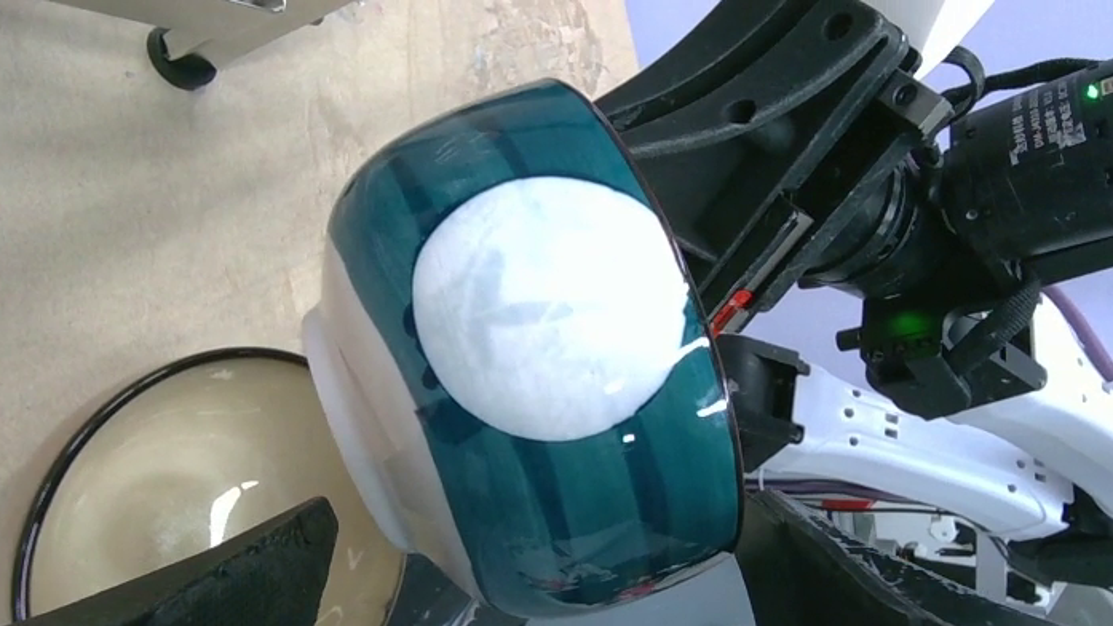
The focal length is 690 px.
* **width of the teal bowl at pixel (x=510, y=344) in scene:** 3 in
